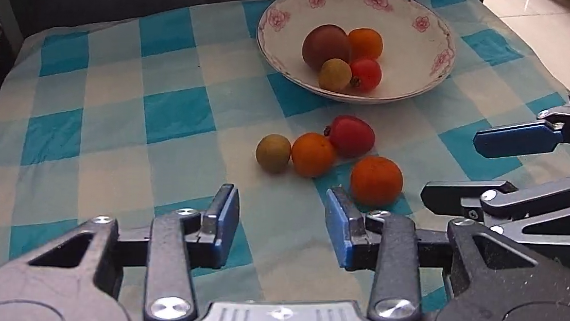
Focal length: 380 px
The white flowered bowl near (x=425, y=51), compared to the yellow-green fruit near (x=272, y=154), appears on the right side in the image.
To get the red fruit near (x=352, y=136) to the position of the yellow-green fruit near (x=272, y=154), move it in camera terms 5.6cm to the left, 1.1cm down and 0.6cm back.
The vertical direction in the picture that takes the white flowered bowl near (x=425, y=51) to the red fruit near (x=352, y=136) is down.
